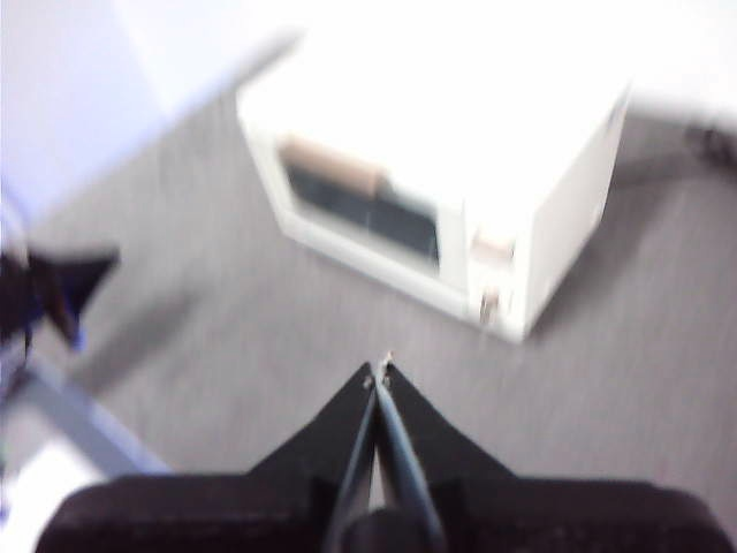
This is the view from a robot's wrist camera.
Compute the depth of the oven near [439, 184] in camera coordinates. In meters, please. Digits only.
0.459
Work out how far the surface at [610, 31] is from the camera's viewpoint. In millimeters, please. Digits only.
745
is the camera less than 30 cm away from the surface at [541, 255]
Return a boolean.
False
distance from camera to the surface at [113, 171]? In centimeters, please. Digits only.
89.4
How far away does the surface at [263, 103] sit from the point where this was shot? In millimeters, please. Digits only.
564
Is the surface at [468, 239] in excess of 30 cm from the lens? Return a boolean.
True
